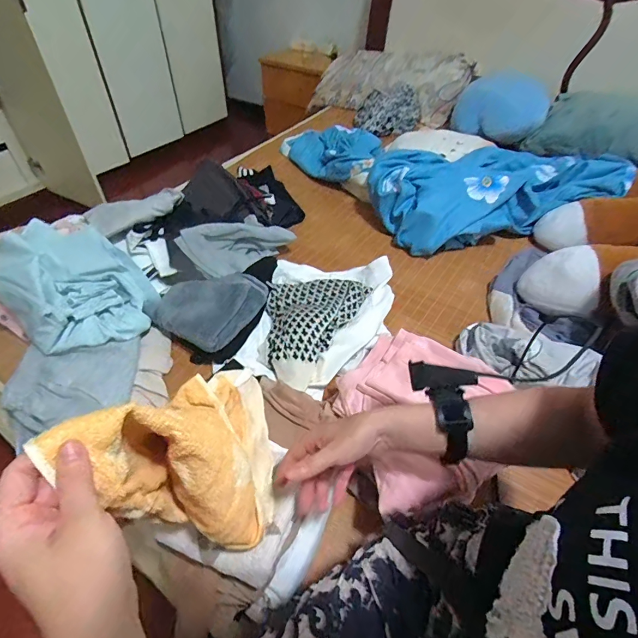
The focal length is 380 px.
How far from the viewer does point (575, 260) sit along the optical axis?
75.5 centimetres

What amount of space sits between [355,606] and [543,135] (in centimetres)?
155.5

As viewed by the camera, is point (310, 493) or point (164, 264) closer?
point (310, 493)

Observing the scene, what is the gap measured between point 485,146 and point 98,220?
1115mm

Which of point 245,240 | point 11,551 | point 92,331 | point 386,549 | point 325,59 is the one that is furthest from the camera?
point 325,59

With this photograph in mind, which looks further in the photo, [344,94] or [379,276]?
[344,94]

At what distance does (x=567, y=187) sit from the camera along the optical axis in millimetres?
1004

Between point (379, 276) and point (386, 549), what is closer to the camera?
point (386, 549)

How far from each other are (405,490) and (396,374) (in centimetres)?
16.9

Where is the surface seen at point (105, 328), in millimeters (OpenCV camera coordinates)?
(-388, 17, 693)

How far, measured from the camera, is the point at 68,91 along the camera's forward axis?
170.2 cm

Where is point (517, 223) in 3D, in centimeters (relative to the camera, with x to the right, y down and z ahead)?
(52.3, -25.0, 100.3)

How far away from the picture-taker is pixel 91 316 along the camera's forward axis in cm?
70.1

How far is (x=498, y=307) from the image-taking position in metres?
0.84

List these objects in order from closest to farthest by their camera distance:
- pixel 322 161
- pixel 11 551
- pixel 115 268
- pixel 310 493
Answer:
pixel 11 551 → pixel 310 493 → pixel 115 268 → pixel 322 161

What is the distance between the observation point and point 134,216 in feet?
2.66

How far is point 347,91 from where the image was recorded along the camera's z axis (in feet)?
5.36

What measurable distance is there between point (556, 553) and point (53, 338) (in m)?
0.76

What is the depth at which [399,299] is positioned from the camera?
855 mm

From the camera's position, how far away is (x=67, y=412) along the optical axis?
2.022 ft

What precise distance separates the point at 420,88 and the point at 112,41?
150.2 centimetres

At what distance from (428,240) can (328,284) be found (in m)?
0.31

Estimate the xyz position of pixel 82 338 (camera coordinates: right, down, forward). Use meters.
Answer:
(-0.425, 0.036, 0.684)
